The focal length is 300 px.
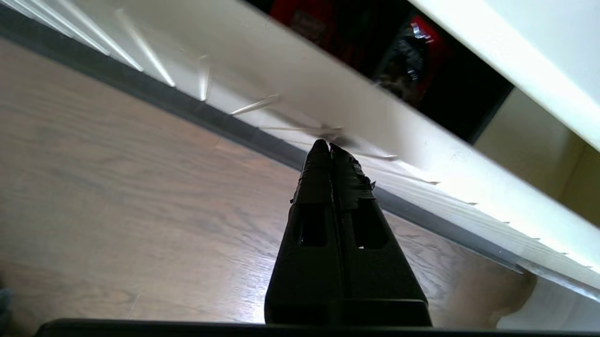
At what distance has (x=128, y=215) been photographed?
46.3 centimetres

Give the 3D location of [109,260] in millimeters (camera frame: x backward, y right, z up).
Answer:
(-462, -297, -140)

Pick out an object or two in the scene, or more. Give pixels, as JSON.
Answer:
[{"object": "black organizer box", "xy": [412, 56]}]

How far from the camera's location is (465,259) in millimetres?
699

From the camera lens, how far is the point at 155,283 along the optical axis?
48.7 cm

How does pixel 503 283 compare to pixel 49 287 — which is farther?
pixel 503 283

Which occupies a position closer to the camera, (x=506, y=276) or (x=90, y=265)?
(x=90, y=265)

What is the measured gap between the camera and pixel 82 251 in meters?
0.450

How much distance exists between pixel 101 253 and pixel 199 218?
0.498ft

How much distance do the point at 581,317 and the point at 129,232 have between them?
919 millimetres

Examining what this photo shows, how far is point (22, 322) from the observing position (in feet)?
1.427

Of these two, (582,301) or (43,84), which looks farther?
(582,301)

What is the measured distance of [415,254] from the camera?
2.132 ft

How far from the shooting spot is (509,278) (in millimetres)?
757

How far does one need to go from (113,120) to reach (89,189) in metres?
0.109

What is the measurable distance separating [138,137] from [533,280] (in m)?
0.947

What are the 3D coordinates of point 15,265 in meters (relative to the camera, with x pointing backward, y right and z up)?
(-0.426, -0.407, -0.136)

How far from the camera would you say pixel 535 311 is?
2.367 ft
